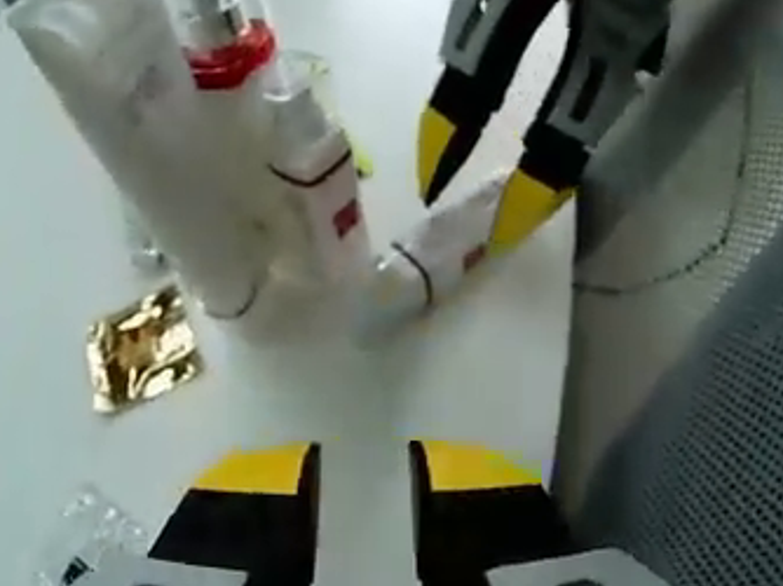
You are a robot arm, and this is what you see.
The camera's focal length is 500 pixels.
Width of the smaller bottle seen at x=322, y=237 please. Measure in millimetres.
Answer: 35 mm.
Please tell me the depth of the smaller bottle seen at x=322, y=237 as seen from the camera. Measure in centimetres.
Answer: 21.0 cm.
